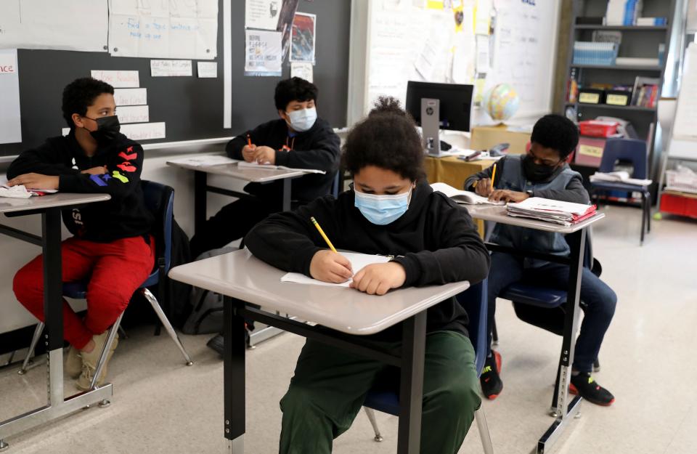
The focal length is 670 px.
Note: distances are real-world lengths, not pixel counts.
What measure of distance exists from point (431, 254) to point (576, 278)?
1.00 m

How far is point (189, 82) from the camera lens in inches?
128

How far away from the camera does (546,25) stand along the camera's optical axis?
263 inches

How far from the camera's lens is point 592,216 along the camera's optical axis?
7.34 feet

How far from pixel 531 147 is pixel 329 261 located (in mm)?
1414

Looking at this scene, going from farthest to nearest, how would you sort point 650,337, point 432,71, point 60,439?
point 432,71 → point 650,337 → point 60,439

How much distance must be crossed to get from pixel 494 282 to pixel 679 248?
3113 mm

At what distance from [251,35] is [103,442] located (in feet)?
7.09

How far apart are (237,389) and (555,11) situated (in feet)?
20.6

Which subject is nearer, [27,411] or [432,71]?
[27,411]

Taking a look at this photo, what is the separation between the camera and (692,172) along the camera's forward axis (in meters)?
5.89

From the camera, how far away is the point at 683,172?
5.88 m

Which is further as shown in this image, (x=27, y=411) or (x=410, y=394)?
(x=27, y=411)

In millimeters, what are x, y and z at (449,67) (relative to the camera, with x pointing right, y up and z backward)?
(787, 1235, -5215)

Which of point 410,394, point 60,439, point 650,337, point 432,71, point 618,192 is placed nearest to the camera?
point 410,394

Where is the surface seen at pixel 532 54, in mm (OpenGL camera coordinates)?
(1774, 1665, -6469)

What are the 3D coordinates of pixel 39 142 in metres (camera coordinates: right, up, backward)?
(-1.25, 0.34, -2.71)

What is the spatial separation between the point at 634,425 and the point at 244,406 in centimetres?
150

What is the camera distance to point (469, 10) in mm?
5305

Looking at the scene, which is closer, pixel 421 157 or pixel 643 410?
pixel 421 157

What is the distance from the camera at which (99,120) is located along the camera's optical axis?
2.51 metres

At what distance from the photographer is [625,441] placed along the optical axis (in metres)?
2.29

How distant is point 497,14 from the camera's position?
5.69m
